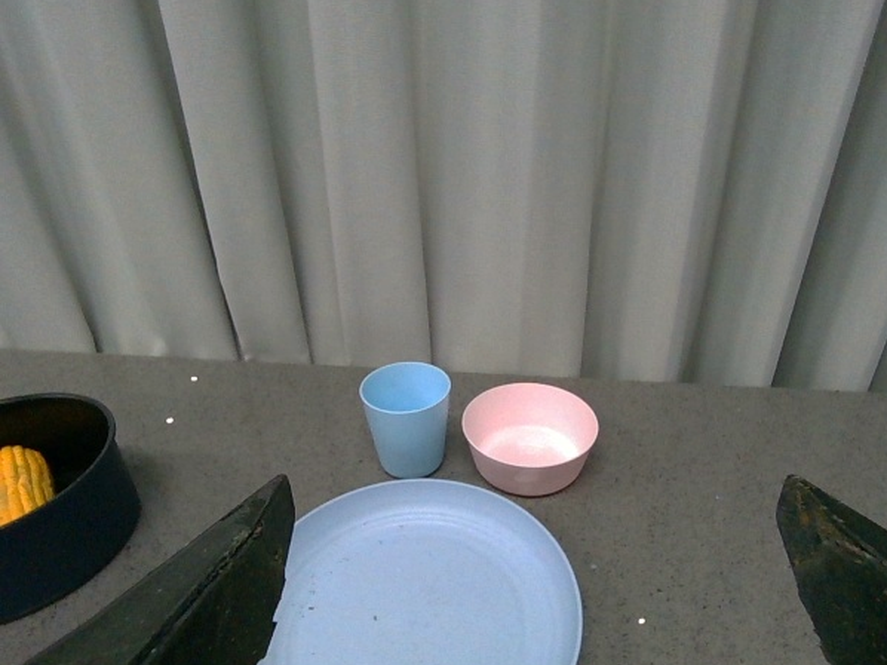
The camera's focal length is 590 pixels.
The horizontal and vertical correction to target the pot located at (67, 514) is 294 millimeters left and 230 millimeters down.
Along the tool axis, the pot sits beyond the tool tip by 222 millimeters.
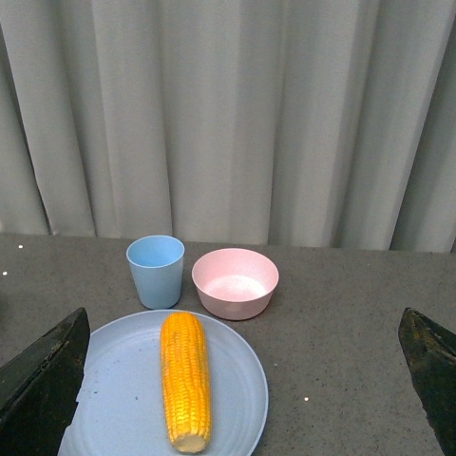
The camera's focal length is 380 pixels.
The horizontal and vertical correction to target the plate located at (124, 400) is 95 millimeters left and 289 millimeters down.
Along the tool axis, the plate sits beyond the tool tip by 184 millimeters.
